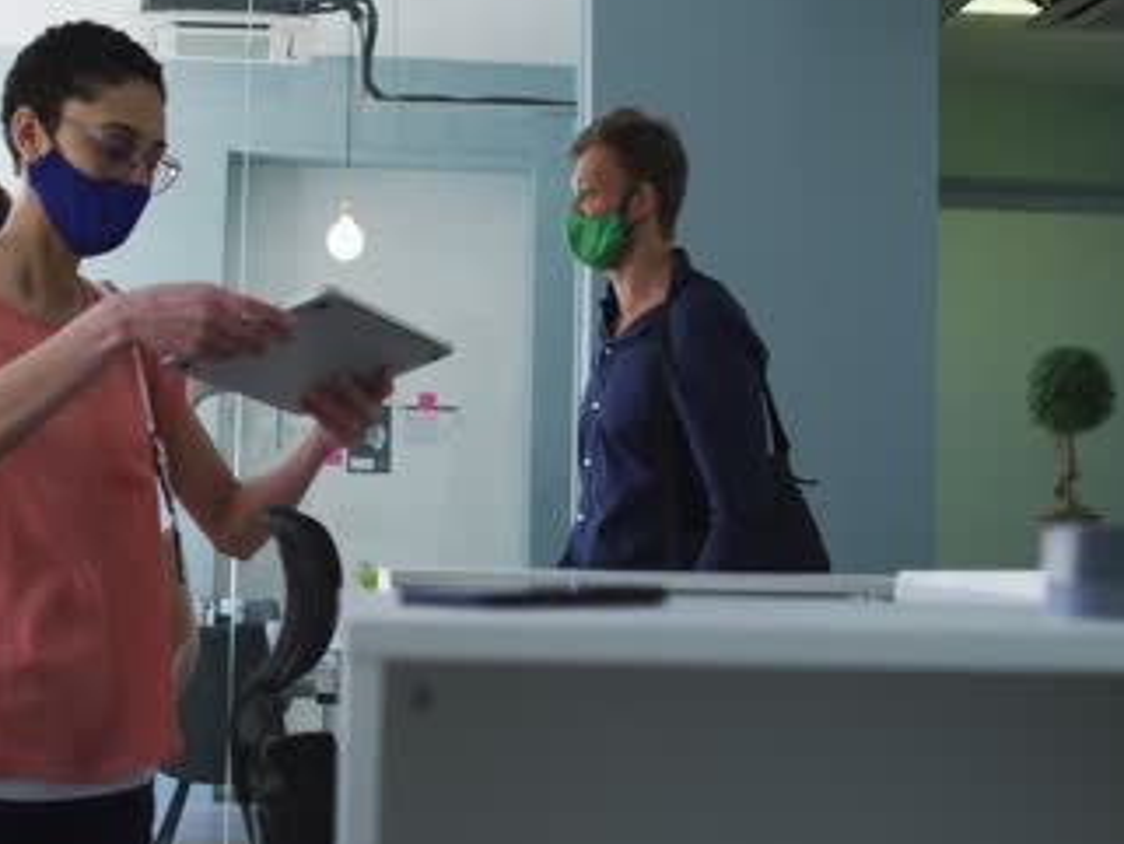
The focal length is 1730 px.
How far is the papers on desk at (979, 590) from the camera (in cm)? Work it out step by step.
Edges: (893, 587), (1046, 587)
Physical size ≈ 13.1 cm
Size in pixels = 1046 - 893 = 153 px
Distance from the camera = focal length * physical size / size in pixels = 1730 * 13.1 / 153 = 148.1 cm
